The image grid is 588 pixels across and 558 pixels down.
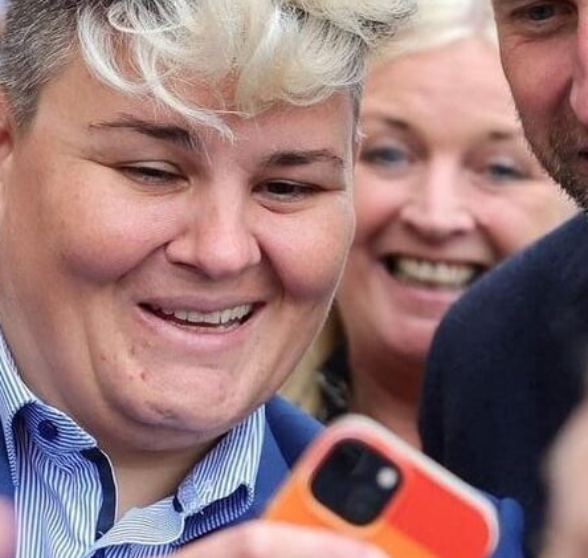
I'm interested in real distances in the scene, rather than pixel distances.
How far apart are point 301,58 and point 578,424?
2.82ft

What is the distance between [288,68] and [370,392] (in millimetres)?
1204

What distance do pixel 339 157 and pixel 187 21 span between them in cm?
20

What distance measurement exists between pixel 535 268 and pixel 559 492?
1.59m

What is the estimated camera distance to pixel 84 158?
71.2 inches

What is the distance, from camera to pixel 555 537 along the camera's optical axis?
0.93 m

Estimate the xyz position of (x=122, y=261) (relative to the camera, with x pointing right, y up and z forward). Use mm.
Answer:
(-149, 15, 1797)

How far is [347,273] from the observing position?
9.38ft

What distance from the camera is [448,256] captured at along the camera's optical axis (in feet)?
9.25

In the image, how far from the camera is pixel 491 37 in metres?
2.87

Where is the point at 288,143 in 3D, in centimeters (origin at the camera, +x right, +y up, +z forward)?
(-1, 12, 179)

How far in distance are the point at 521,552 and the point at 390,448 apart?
0.72m

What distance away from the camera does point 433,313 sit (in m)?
2.80

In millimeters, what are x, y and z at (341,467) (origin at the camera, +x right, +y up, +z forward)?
(27, -109, 1191)

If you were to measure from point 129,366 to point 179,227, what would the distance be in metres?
0.13

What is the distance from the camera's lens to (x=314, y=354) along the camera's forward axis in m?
2.95

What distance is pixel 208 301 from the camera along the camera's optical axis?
182 cm

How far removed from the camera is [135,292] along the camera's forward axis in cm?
182
